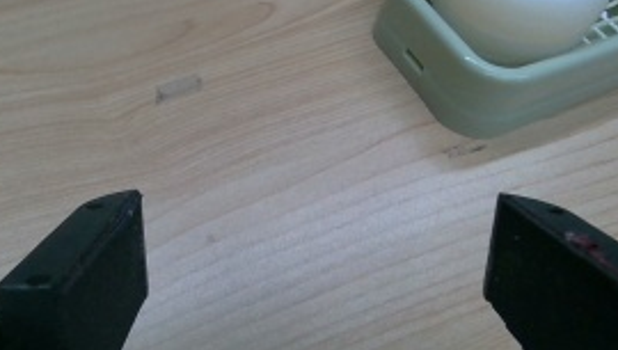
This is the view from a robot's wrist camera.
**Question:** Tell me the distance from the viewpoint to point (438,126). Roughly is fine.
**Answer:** 22 cm

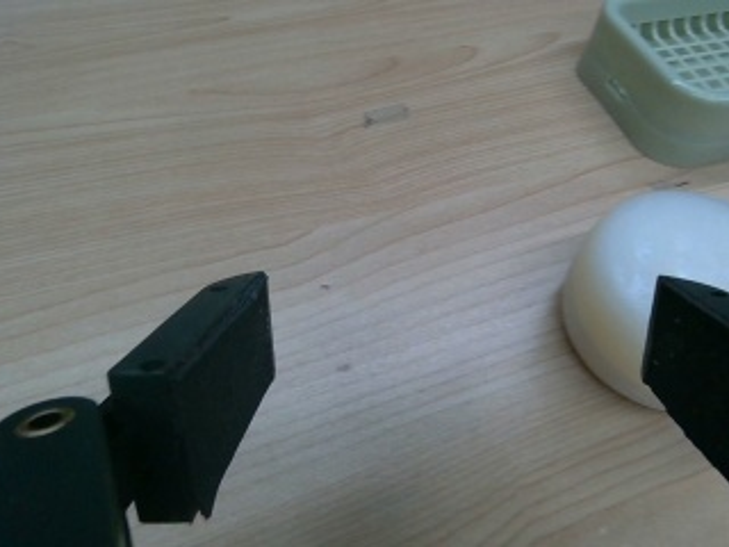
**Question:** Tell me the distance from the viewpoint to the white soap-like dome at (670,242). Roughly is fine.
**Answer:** 13 cm

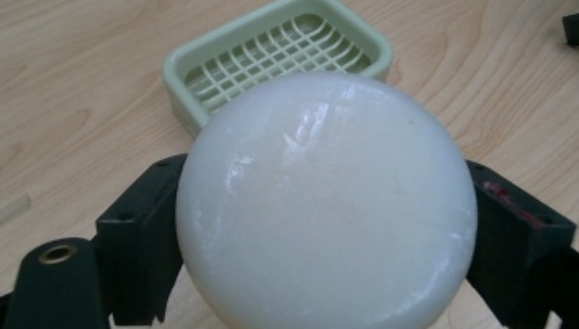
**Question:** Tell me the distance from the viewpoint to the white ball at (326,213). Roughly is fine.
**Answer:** 7 cm

